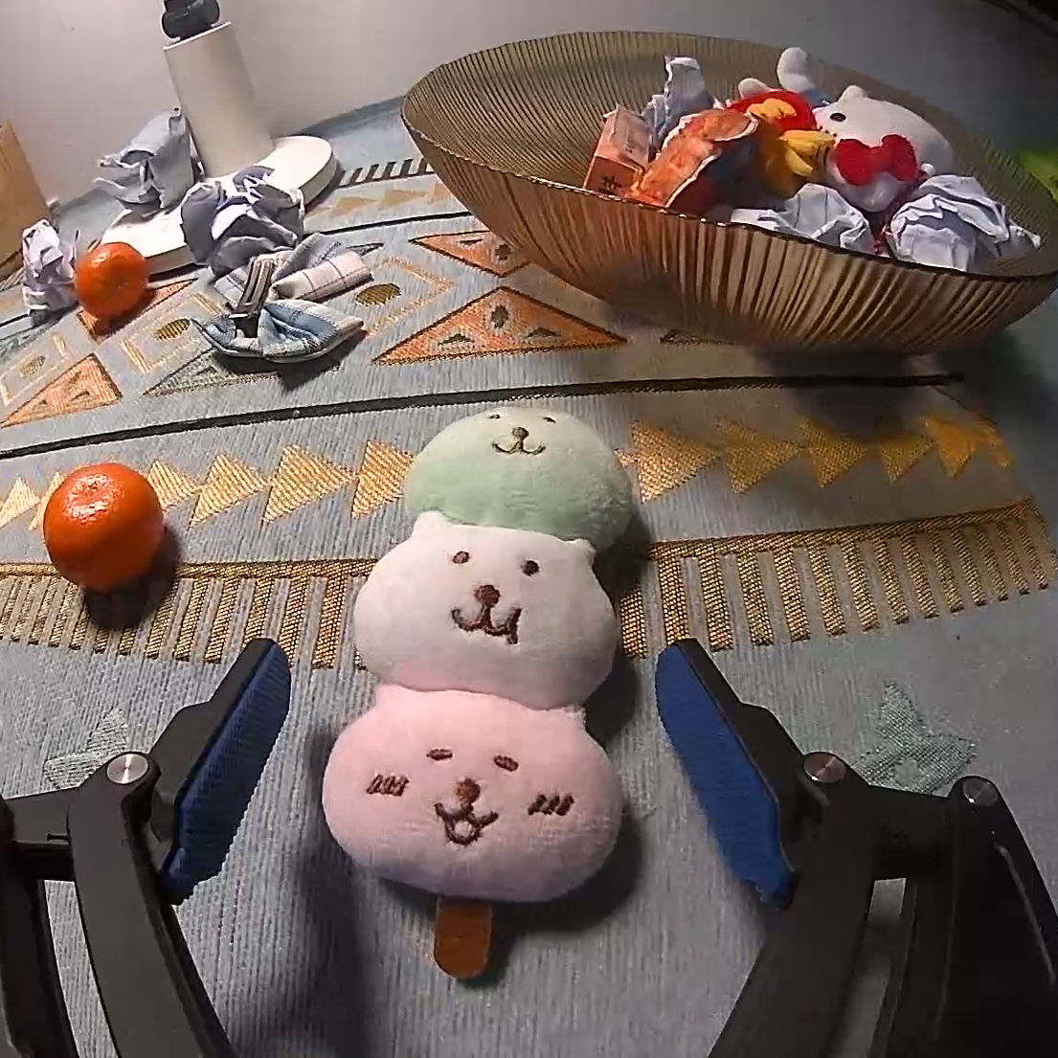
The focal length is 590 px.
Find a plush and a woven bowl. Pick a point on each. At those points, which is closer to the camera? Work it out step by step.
Plush: pixel (542, 472), depth: about 12.8 cm
Woven bowl: pixel (505, 122), depth: about 24.6 cm
Comparison: 12.8 < 24.6
Closer to the camera: plush
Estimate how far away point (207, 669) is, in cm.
14.1
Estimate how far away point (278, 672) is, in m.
0.102
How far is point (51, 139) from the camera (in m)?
0.348
